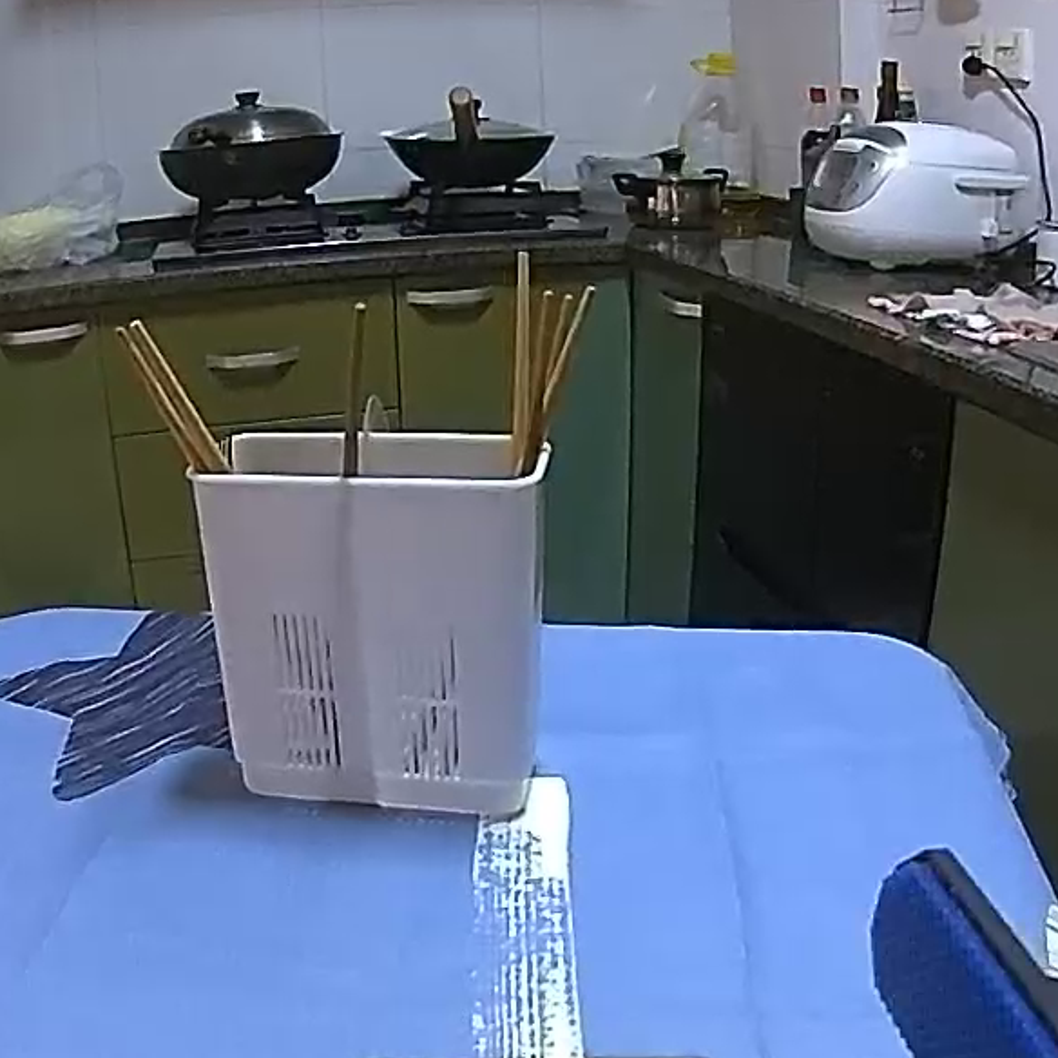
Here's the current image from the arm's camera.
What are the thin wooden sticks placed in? In the white slotted holder.
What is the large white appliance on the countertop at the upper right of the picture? It is a rice cooker.
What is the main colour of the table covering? The table covering is mainly blue.
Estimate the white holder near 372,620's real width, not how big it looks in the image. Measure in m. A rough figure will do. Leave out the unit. 0.14
